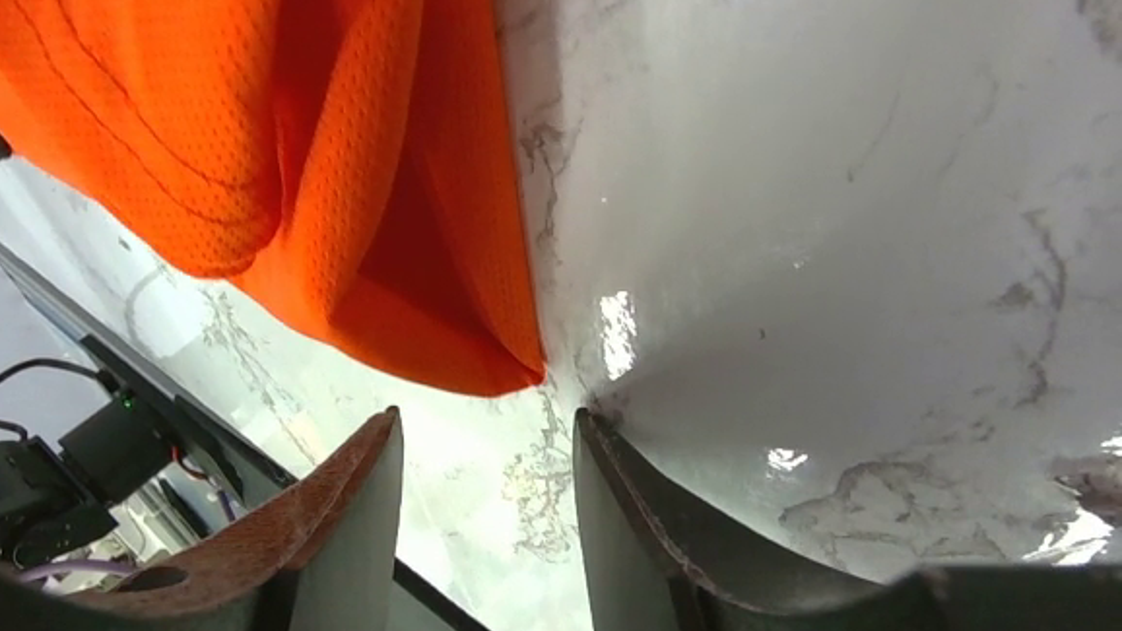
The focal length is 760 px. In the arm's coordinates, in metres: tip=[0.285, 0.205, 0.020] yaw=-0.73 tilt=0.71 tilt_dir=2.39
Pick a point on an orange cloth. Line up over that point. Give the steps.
Orange cloth: at (243, 45)
Spot straight below the gripper: (531, 386)
Error right in the picture ≈ -0.020 m
Error up in the picture ≈ 0.081 m
Picture right, in the arm's axes = (cos(yaw), sin(yaw)) = (cos(-0.73), sin(-0.73)) = (0.745, -0.667)
Picture up, in the arm's axes = (-sin(yaw), cos(yaw)) = (0.667, 0.745)
Move = error right * picture right + error up * picture up = -0.020 * (0.745, -0.667) + 0.081 * (0.667, 0.745) = (0.039, 0.074) m
Target = tip + move = (0.285, 0.205) + (0.039, 0.074) = (0.324, 0.279) m
Length of the move = sqrt(0.039^2 + 0.074^2) = 0.084 m
Lined up already (within 0.02 m)? 0.084 >= 0.02, so no
